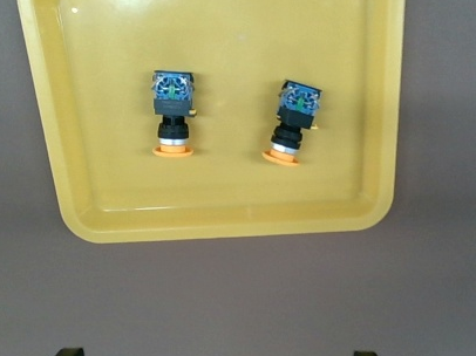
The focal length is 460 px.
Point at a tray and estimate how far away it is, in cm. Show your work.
Position in the image: (229, 54)
Opposite edges: (37, 102), (400, 82)
Size in pixels = sqrt((400 - 37)^2 + (102 - 82)^2) = 364 px
True size: about 33.7 cm
Distance = focal length * true size / size in pixels = 460 * 33.7 / 364 = 42.6 cm
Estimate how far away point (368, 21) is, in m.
0.421
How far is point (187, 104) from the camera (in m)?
0.415
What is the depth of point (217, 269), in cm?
50.6
